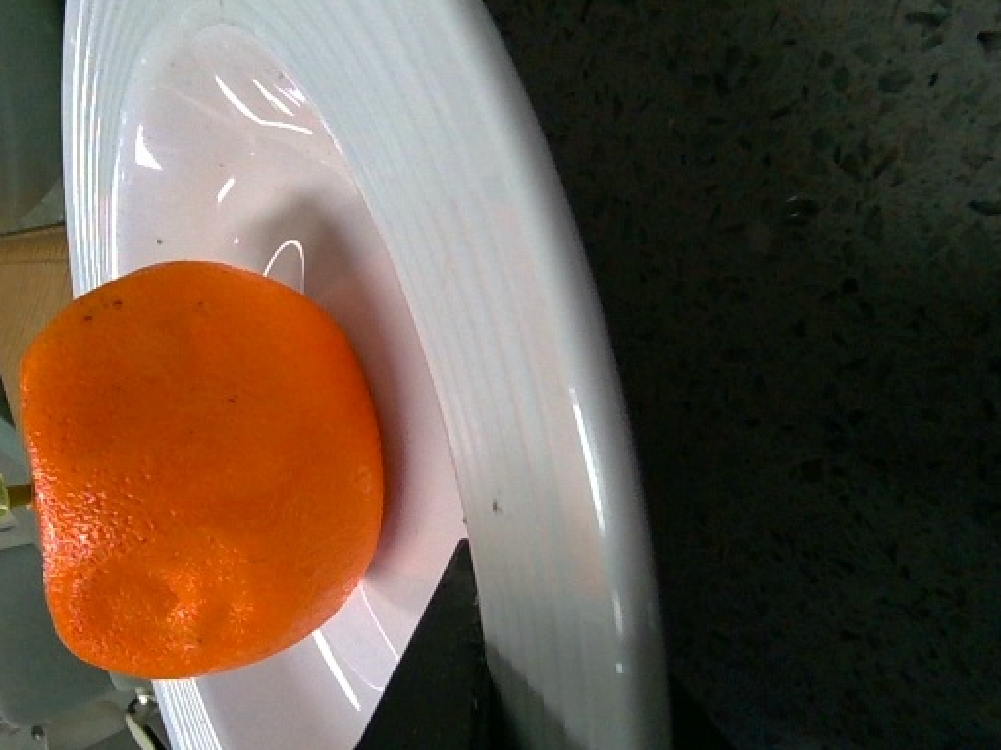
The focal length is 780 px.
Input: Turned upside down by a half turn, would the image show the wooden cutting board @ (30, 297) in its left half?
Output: No
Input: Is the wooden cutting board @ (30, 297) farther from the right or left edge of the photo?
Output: Right
